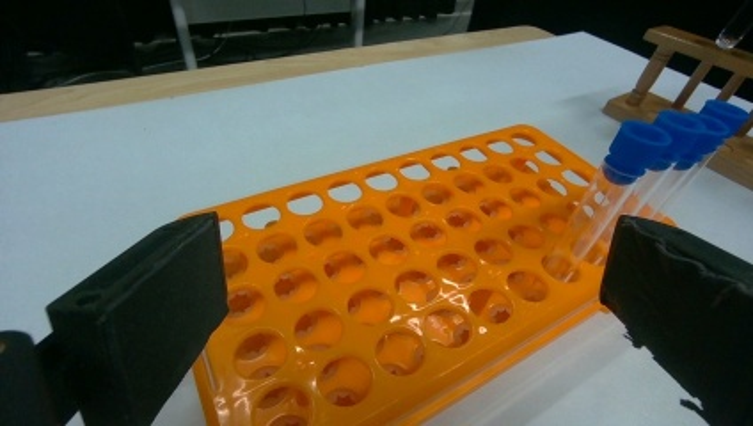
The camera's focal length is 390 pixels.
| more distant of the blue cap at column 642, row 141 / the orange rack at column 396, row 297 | the orange rack |
